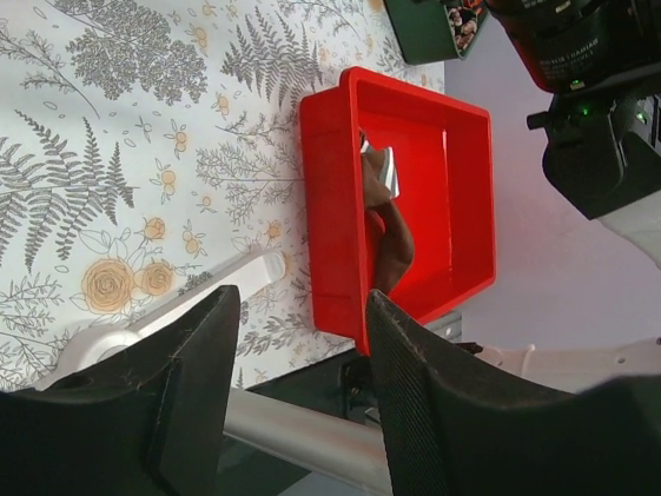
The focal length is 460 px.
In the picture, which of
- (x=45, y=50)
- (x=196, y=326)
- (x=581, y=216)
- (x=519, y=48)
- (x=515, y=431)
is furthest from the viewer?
(x=581, y=216)

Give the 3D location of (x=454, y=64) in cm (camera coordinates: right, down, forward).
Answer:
(22.5, -33.5, 84.7)

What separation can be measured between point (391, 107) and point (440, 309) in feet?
0.888

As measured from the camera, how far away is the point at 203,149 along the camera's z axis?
1.298 feet

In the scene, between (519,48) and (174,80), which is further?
(174,80)

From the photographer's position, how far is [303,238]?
510 mm

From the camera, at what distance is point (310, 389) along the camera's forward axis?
52.5 centimetres

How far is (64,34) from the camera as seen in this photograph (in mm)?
298

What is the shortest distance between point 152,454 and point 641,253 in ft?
2.632

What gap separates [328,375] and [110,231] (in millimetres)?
321

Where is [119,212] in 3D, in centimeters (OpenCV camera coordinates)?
(-15.7, -2.6, 33.3)

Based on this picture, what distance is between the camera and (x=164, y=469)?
7.5cm

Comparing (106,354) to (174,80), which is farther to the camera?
(174,80)

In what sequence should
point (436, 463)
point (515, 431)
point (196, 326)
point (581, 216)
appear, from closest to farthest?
point (515, 431) → point (436, 463) → point (196, 326) → point (581, 216)

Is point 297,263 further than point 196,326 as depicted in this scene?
Yes

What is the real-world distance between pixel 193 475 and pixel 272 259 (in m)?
0.342

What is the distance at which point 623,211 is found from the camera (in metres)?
0.302

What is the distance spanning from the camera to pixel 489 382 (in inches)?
3.08

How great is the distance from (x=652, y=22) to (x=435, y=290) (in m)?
0.503

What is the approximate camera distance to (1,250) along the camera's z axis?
270 mm

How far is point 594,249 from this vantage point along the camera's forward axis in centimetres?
74.2

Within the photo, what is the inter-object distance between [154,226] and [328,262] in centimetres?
19.8

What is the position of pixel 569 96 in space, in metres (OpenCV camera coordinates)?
(0.142, -0.090, 0.279)
